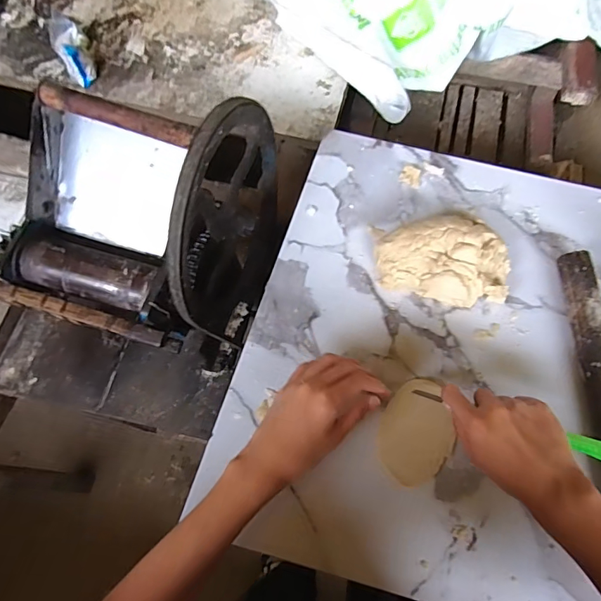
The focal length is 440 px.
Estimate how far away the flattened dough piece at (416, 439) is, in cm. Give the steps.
Edges: (414, 378), (414, 487)
True span ≈ 10.8 cm
Span in the image = 487 − 378 = 109 px
Distance from the camera = focal length × true span ÷ span in the image = 440 × 10.8 ÷ 109 = 43.6 cm
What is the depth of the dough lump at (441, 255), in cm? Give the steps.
Edges: (374, 260), (509, 260)
True span ≈ 14.8 cm
Span in the image = 509 − 374 = 135 px
Distance from the camera = focal length × true span ÷ span in the image = 440 × 14.8 ÷ 135 = 48.2 cm
